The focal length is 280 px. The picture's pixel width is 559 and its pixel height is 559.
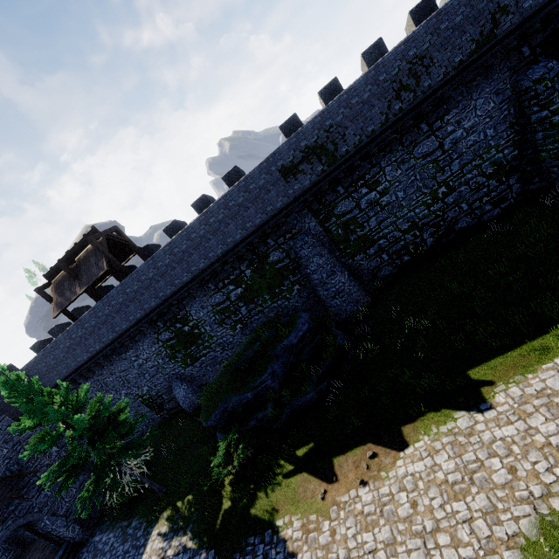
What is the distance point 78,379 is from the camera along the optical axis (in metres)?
22.2

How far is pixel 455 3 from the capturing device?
11.9 meters

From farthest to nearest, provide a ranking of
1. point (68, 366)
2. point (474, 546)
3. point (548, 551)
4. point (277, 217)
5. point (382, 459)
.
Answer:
point (68, 366) > point (277, 217) > point (382, 459) > point (474, 546) > point (548, 551)

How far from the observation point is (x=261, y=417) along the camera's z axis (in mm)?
14008

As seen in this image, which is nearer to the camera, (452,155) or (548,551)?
(548,551)

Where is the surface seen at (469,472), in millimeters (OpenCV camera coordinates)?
(5321, 5394, 7828)

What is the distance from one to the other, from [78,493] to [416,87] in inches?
1224

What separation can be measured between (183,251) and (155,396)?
13432mm

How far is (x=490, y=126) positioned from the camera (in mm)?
14109

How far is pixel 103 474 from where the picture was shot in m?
13.4

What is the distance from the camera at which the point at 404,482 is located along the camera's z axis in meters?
8.66

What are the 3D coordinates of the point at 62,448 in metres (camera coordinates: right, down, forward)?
(-16.85, 13.12, 21.70)

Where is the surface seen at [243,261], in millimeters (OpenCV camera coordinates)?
(-2280, -1126, 17578)

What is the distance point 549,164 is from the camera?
13820 millimetres

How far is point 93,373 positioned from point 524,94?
104 ft

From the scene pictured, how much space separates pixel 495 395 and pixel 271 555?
919 centimetres

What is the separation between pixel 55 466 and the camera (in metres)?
12.4

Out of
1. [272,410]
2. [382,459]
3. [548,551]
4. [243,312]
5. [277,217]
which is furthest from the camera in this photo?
[243,312]

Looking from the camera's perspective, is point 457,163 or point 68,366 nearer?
point 457,163

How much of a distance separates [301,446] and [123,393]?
56.7 ft

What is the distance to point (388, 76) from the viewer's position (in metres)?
13.0

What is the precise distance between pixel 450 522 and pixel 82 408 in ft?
51.6

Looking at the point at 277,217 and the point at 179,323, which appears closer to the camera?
the point at 277,217
